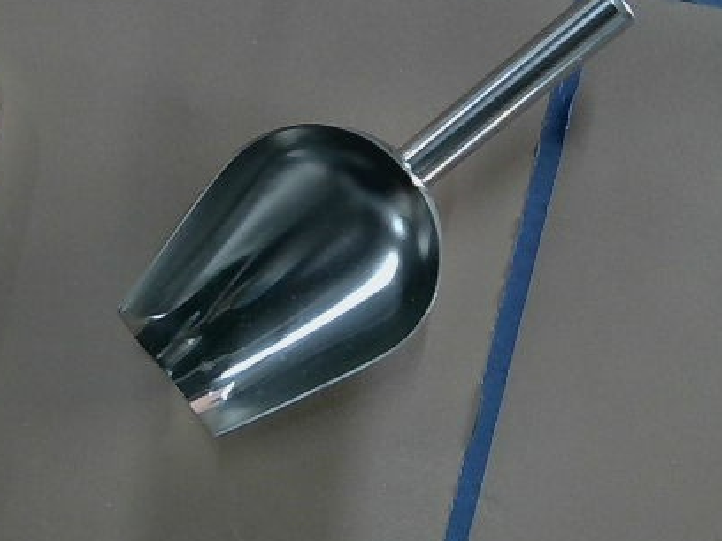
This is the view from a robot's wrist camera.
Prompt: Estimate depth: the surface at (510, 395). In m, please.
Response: I'd say 0.355 meters.

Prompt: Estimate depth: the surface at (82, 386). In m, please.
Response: I'd say 0.376 meters.

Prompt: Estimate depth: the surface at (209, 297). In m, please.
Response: I'd say 0.337 meters.

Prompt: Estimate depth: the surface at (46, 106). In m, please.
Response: I'd say 0.363 meters.

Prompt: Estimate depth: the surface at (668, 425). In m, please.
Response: I'd say 0.350 meters.

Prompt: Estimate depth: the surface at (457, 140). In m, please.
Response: I'd say 0.300 meters.

